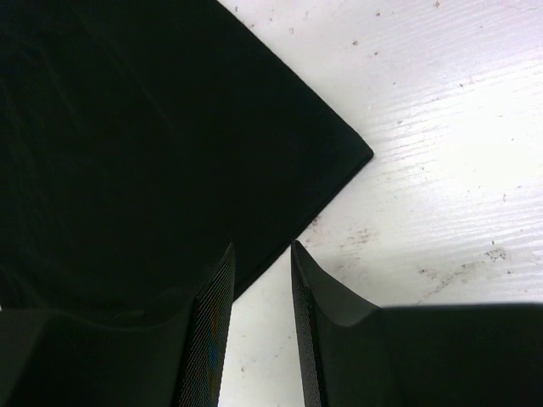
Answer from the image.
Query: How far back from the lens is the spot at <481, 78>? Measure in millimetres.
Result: 169 millimetres
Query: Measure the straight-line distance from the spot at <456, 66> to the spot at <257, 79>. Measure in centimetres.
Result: 12.0 centimetres
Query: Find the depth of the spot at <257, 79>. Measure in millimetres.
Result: 227 millimetres
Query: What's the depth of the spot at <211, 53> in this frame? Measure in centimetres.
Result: 24.3 centimetres
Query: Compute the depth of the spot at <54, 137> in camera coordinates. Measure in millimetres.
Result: 327 millimetres
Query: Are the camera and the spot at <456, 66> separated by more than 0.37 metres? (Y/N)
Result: N
